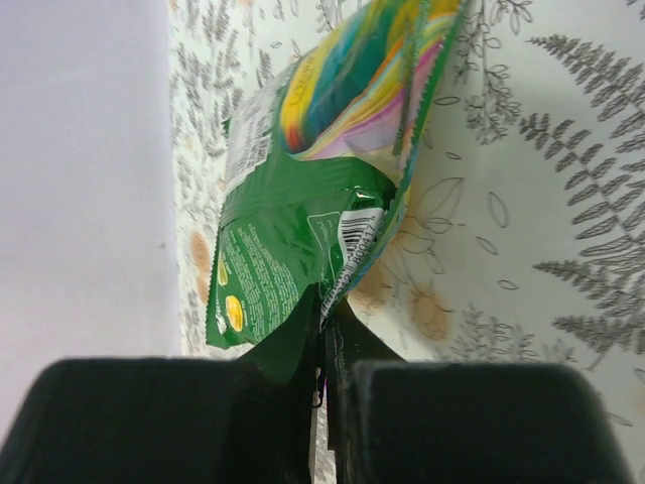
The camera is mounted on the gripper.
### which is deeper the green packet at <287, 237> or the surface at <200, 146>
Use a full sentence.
Between the green packet at <287, 237> and the surface at <200, 146>, the object deeper in the scene is the surface at <200, 146>.

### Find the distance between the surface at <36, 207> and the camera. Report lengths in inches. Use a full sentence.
The camera is separated from the surface at <36, 207> by 13 inches.

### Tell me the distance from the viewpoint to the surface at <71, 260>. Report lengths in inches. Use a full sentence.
The distance from the camera to the surface at <71, 260> is 15 inches.

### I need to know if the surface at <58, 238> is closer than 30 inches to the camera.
Yes

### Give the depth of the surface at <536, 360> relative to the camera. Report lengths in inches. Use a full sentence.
Seen from the camera, the surface at <536, 360> lies at a depth of 5 inches.

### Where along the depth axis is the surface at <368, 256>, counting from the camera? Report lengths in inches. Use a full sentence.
The z-distance from the camera to the surface at <368, 256> is 5 inches.

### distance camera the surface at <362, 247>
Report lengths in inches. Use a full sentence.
Measured from the camera, the surface at <362, 247> is 5 inches away.

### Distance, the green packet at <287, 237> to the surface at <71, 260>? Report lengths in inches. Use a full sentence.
Measured point to point, the green packet at <287, 237> and the surface at <71, 260> are 13 inches apart.

